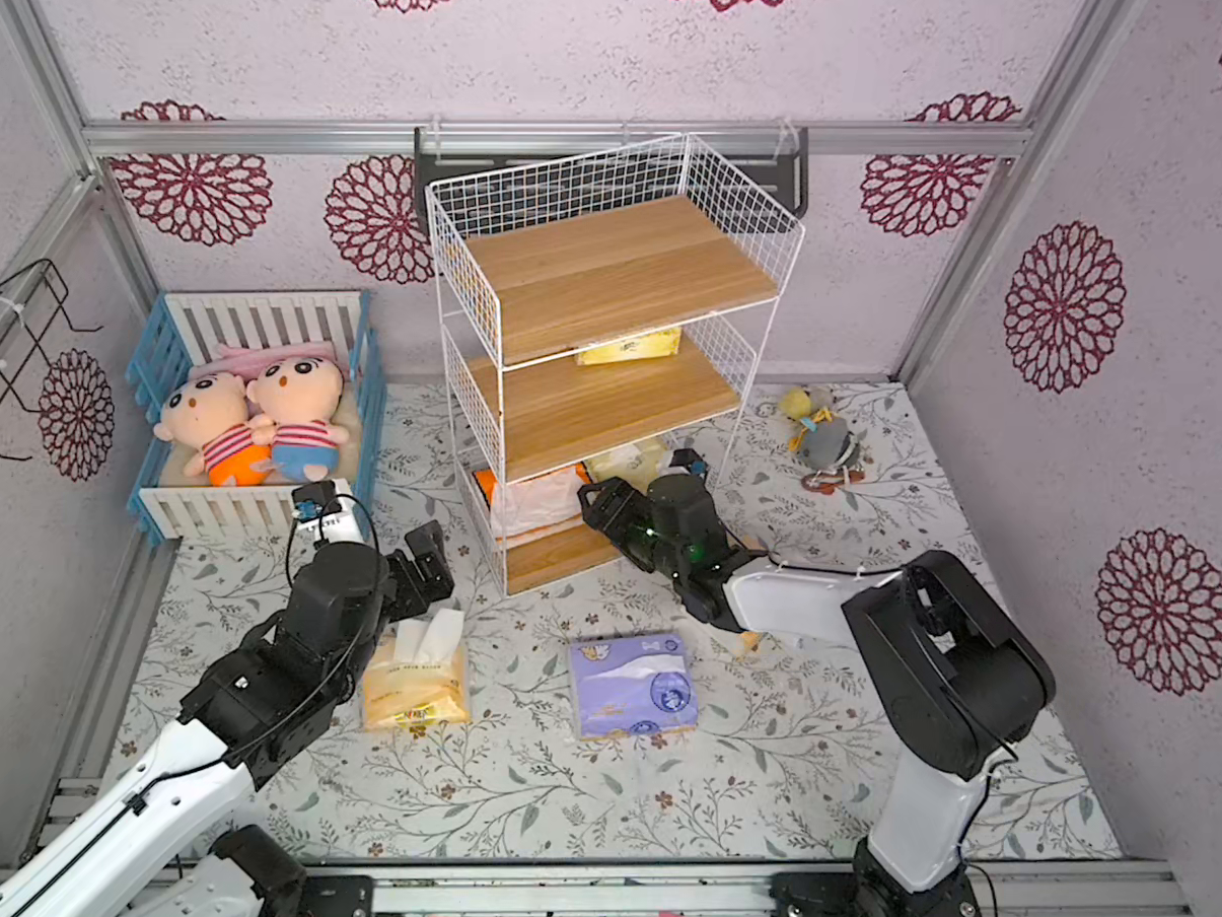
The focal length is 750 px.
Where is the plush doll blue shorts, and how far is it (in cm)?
(301, 399), 100.9 cm
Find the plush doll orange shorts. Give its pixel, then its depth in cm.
(211, 416), 102.0 cm
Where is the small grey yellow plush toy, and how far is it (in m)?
(823, 442), 1.086 m
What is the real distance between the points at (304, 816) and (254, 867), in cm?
17.4
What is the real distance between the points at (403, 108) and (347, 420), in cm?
41.0
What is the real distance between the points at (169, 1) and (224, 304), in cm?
37.0
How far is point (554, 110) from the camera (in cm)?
94.8
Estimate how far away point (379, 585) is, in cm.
55.4
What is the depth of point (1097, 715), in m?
0.89
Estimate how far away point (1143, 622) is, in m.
0.82
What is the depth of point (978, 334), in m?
1.11
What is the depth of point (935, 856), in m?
0.60
